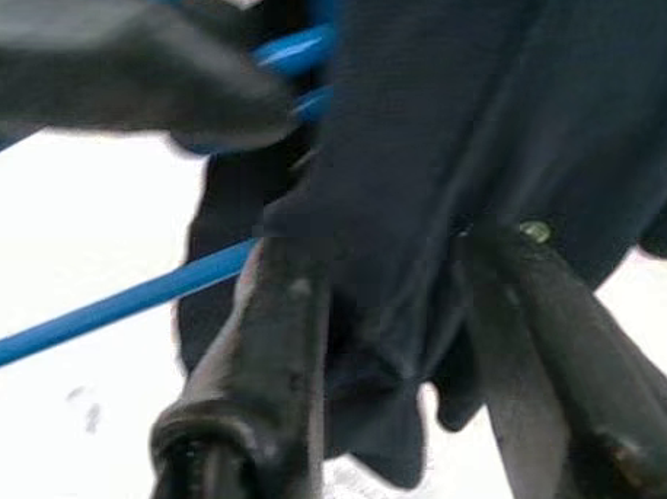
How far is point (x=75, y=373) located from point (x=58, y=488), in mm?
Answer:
About 143 millimetres, straight-line.
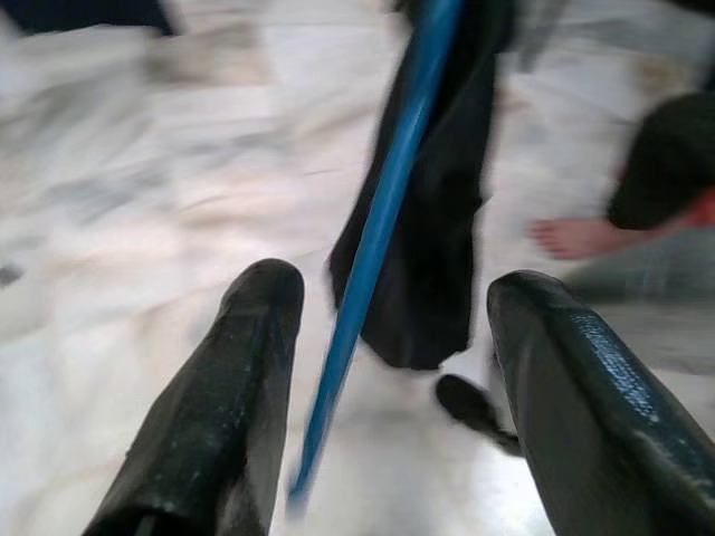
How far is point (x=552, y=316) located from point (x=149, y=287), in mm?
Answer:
About 911 millimetres, straight-line.
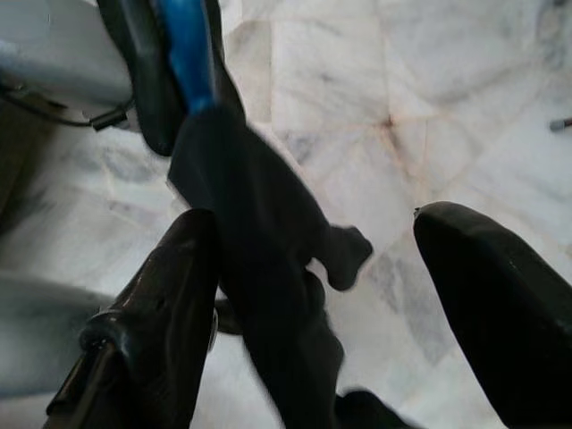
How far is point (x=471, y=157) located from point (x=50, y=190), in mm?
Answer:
About 1068 millimetres, straight-line.
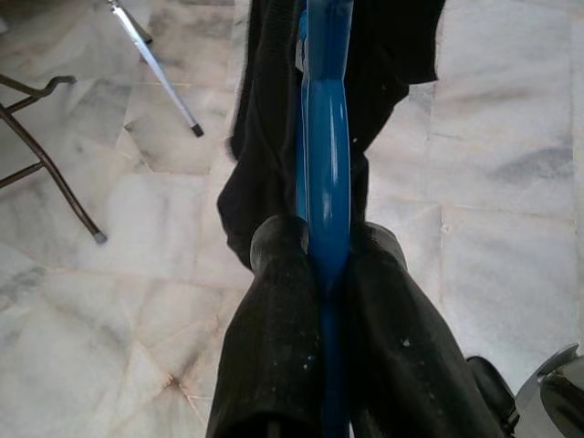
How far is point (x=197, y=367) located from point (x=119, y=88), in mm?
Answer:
About 861 millimetres, straight-line.
